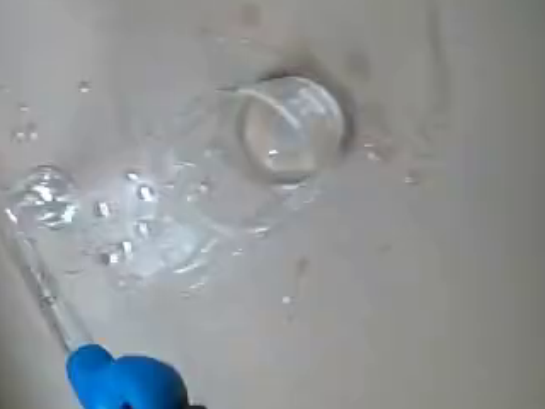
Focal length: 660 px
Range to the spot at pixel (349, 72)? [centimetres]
Roughly 49.2 cm
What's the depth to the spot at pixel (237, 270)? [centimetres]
Roughly 56.0 cm
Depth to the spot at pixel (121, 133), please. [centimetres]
Roughly 55.7 cm
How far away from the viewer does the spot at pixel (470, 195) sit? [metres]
Roughly 0.492 m
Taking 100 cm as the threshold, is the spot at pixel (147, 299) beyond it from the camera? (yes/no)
No
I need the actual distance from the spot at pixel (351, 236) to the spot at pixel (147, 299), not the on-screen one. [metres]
Roughly 0.198 m
